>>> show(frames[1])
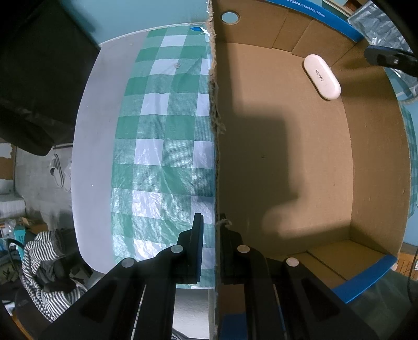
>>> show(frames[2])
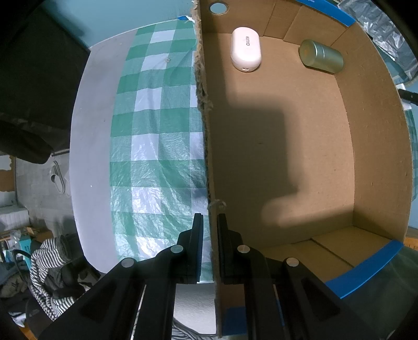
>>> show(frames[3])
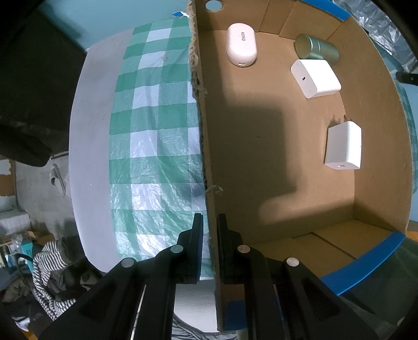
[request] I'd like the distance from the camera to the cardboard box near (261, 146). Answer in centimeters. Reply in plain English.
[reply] About 16.5 cm.
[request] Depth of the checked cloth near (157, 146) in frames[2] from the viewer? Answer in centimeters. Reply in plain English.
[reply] Approximately 16.6 cm.
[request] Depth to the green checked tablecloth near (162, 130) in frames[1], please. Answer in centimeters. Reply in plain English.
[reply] Somewhere near 17.0 cm.
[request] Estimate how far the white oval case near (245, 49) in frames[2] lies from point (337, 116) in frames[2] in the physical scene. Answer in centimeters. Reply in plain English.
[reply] Close to 15.7 cm.
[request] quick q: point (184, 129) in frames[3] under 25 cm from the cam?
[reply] Yes
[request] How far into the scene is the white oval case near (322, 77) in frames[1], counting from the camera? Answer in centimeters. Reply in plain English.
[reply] That's 14.5 cm.
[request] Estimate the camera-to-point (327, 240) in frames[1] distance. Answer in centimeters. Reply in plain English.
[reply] Its depth is about 16.8 cm.
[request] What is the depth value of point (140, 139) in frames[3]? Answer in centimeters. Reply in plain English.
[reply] Its depth is about 16.5 cm.
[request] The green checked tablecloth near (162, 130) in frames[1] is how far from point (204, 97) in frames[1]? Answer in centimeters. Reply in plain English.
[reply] Around 6.2 cm.
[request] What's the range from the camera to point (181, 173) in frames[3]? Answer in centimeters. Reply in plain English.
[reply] It's roughly 16.6 cm from the lens.
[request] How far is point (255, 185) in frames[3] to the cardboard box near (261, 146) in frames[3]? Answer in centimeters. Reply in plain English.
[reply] It comes to 4.2 cm.
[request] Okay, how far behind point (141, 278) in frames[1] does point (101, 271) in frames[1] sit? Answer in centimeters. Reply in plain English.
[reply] Point (101, 271) in frames[1] is farther by 10.4 cm.
